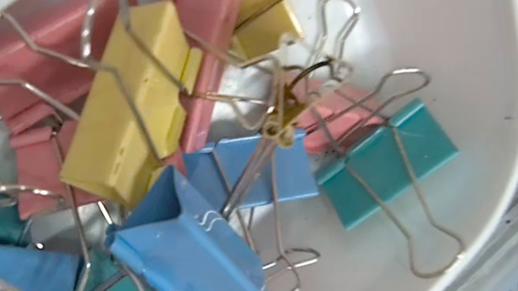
Query: Looking at the gripper camera image, is the yellow clip at pixel [111, 165] narrower than 6 centimetres?
Result: yep
Query: Compared to the pink binder clip at pixel [0, 54], which way vertically is the yellow clip at pixel [111, 165] in the image, down or up?
Result: down
Query: Would a person carrying the yellow clip at pixel [111, 165] over to the pink binder clip at pixel [0, 54] have to move it toward the right or the left side of the photo?
Result: left
